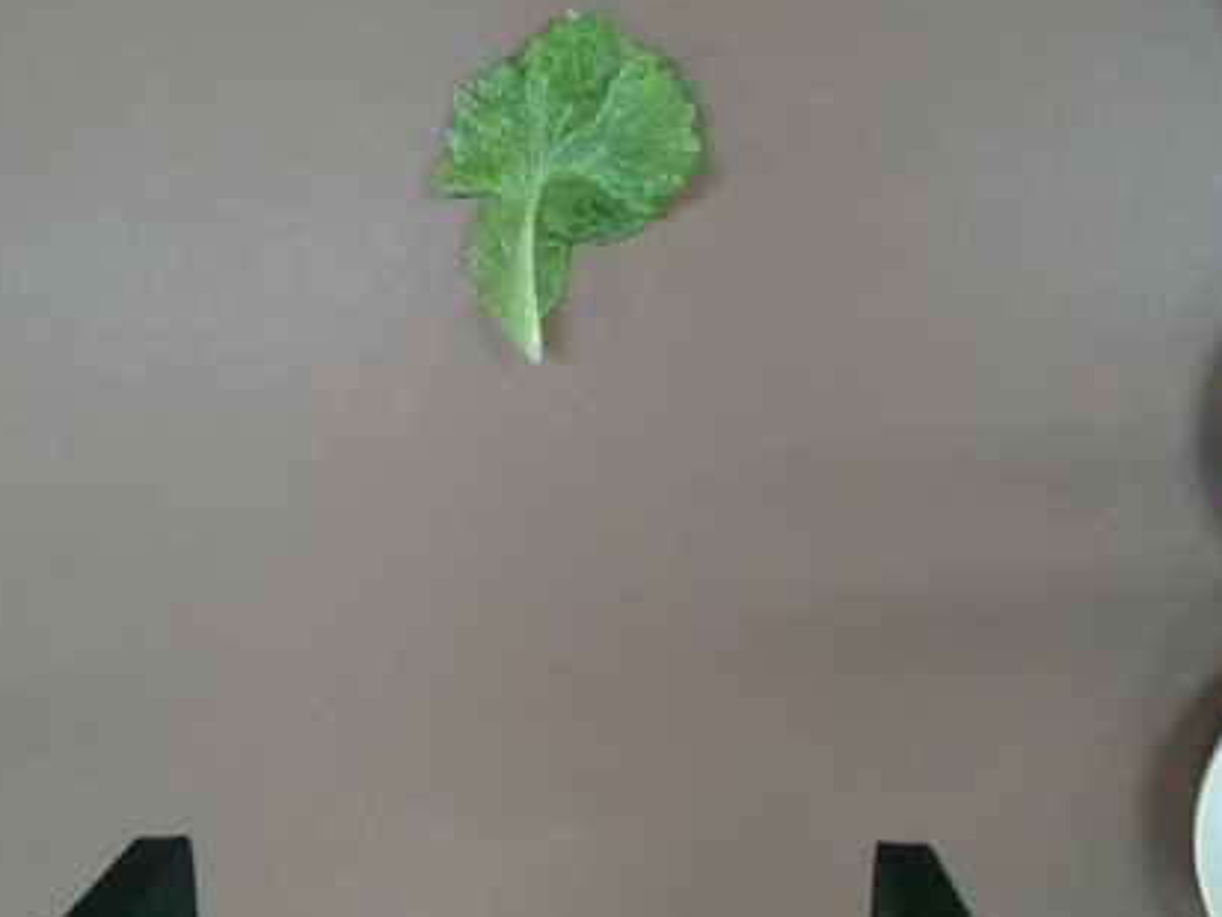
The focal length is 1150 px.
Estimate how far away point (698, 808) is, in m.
0.625
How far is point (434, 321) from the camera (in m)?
0.600
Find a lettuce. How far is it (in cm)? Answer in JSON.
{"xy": [573, 135], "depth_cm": 57.0}
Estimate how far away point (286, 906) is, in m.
0.641
